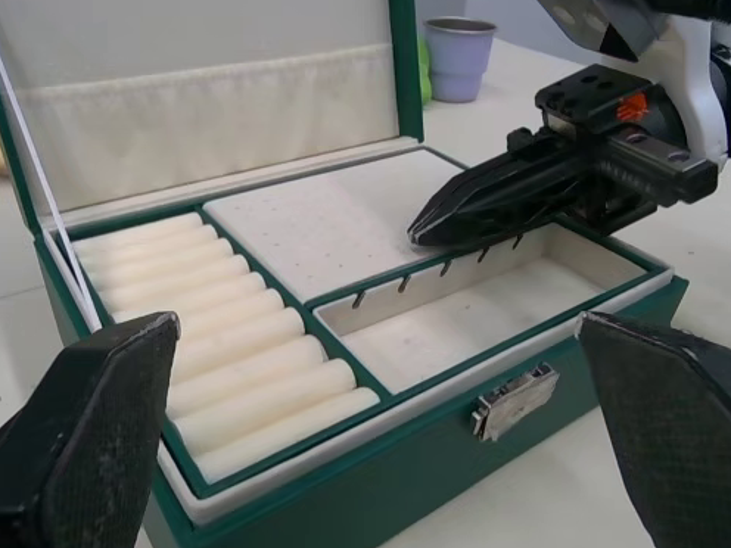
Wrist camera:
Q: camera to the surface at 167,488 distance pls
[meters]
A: 0.148 m
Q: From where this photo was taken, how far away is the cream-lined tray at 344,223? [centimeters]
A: 26.8 cm
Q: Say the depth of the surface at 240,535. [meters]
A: 0.142 m
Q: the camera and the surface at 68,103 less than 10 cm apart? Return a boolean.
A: false
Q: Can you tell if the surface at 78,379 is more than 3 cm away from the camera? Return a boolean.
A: true
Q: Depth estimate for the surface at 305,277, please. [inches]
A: 9.2 in
